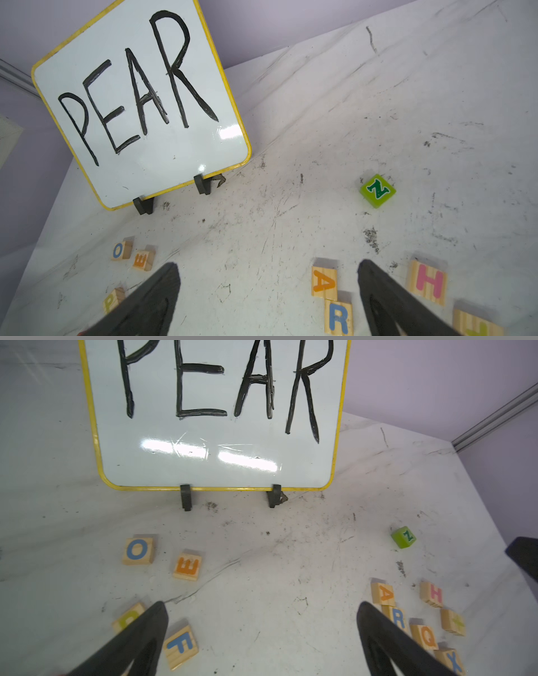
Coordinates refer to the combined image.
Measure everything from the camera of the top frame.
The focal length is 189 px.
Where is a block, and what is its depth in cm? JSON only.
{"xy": [323, 283], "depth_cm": 22.5}
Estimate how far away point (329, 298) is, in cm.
21.8
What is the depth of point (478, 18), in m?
0.30
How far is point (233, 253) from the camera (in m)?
0.29
